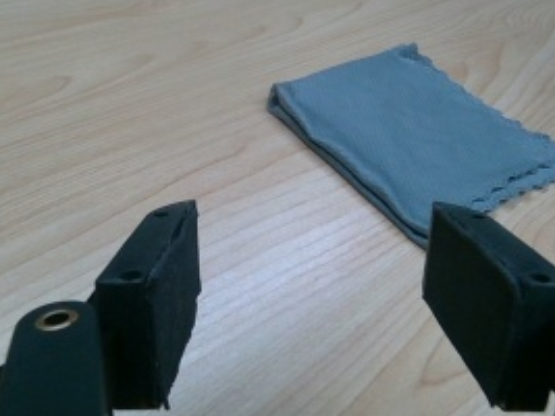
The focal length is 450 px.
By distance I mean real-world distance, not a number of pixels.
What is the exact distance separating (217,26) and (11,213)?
18.8 cm

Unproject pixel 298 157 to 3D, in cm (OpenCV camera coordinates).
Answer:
(1.0, -2.5, 22.2)

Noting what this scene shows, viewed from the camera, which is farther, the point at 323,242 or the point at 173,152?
the point at 173,152

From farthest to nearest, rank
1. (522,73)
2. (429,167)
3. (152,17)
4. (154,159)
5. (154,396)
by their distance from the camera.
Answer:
(522,73), (152,17), (429,167), (154,159), (154,396)

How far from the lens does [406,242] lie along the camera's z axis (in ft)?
0.64

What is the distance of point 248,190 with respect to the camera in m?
0.20

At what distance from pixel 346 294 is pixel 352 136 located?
9.5cm

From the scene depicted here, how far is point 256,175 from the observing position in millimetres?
210

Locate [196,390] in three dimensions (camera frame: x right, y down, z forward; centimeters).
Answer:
(-2.6, 5.7, 14.1)

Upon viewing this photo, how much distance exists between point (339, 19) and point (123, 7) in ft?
0.50

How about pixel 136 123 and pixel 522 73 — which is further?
pixel 522 73

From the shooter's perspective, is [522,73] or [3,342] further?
[522,73]

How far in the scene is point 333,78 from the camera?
26.4 cm

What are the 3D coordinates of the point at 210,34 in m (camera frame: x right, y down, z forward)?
(-0.043, -0.112, 0.292)

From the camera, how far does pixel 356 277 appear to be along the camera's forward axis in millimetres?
179

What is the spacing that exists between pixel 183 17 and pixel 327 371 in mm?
250

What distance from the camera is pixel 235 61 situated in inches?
10.78

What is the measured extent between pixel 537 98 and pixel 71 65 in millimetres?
287

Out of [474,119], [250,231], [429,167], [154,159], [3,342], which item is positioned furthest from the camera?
[474,119]

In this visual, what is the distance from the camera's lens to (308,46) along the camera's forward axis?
0.30m

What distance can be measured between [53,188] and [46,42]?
0.394 feet

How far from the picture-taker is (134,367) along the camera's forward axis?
0.227 ft

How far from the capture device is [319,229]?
192 mm
